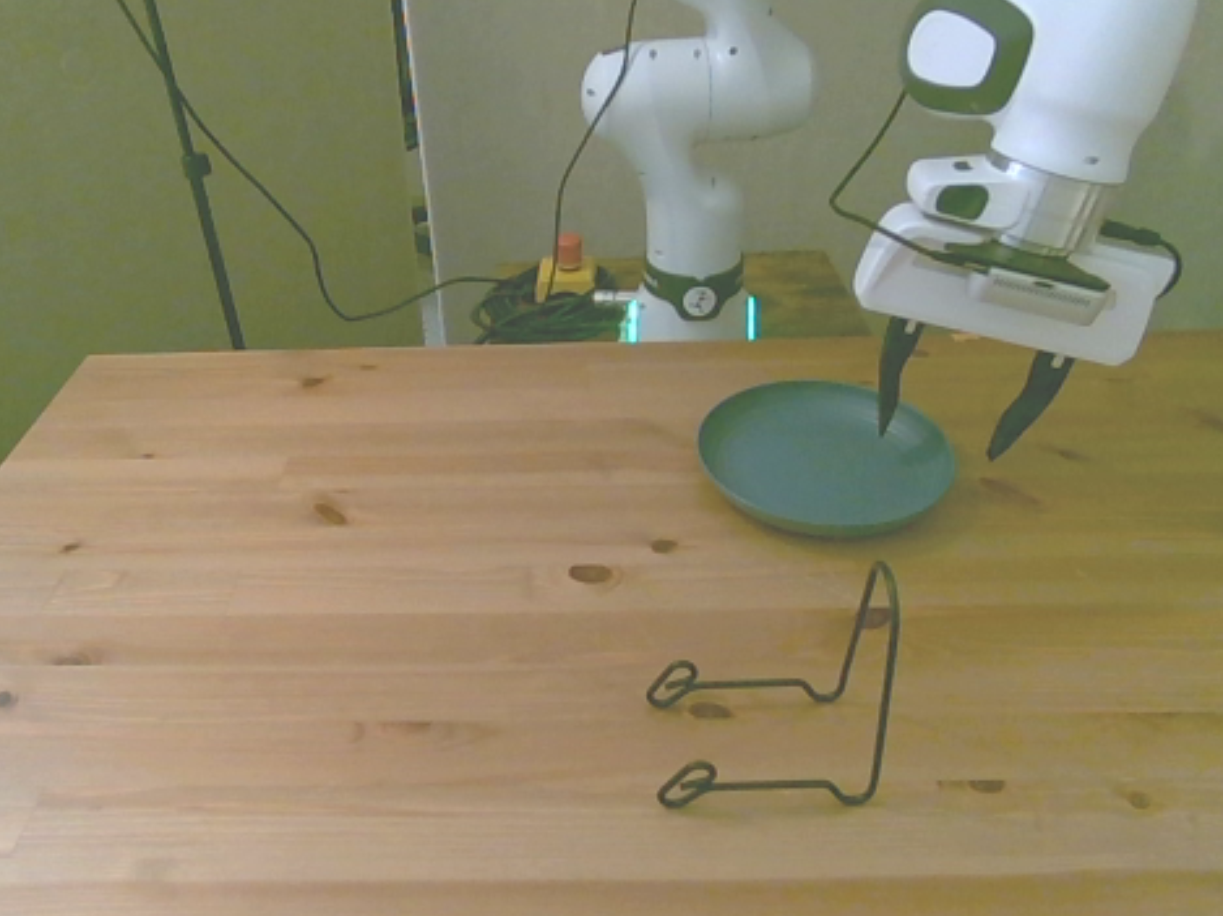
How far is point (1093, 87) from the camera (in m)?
0.614
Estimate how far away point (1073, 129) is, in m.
0.630
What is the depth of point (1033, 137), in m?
0.646
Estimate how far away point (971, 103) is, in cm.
67.0
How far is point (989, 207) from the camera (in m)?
0.664
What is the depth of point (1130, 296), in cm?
69.0
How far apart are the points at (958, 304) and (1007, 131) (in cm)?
11.8
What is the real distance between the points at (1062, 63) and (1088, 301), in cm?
16.6
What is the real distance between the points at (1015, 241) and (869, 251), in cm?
9.3
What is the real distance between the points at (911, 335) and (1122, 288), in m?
0.138
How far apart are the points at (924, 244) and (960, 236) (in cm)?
2.6
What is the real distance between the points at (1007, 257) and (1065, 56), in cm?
12.9
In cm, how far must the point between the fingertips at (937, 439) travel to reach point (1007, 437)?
5.0
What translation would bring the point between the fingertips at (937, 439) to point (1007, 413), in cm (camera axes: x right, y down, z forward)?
4.4, -2.0, -2.3
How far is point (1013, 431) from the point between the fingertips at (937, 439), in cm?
5.3
